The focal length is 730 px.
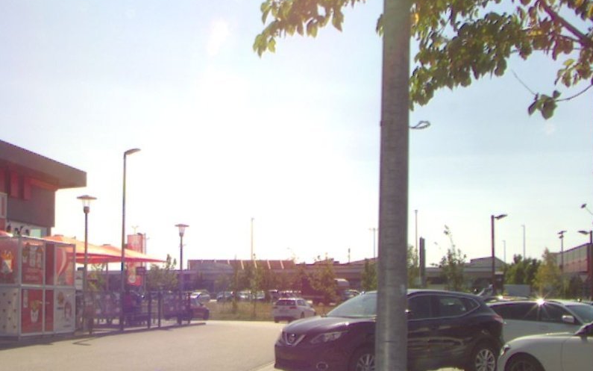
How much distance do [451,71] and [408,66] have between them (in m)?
1.54

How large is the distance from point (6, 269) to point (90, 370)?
5874 mm

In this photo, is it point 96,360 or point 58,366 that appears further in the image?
point 96,360

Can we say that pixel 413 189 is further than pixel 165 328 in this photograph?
No

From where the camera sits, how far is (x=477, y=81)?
14.3 ft

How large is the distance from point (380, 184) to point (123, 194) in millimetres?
22179

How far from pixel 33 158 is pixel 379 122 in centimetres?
2729

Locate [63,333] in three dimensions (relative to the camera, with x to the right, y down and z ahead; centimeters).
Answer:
(-640, 387, 1918)

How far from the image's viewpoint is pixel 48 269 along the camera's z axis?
737 inches

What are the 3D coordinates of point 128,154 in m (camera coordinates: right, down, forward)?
(-5.69, -1.03, 24.55)

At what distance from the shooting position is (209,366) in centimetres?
1475

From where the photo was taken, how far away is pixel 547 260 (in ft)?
257

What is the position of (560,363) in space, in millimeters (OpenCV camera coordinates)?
(3706, 2480, 11067)

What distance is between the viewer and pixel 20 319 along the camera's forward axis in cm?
1710

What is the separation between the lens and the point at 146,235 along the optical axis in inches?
2310

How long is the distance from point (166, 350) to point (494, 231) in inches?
1167

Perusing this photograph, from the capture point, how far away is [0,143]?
2578 centimetres

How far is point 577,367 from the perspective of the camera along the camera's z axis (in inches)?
428

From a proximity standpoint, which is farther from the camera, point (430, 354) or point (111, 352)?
point (111, 352)

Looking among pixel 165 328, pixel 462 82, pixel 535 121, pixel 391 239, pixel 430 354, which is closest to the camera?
pixel 391 239

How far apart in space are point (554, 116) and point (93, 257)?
25.0m

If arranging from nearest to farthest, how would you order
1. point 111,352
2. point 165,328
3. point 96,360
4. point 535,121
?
1. point 535,121
2. point 96,360
3. point 111,352
4. point 165,328

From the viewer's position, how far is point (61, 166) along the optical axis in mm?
30325
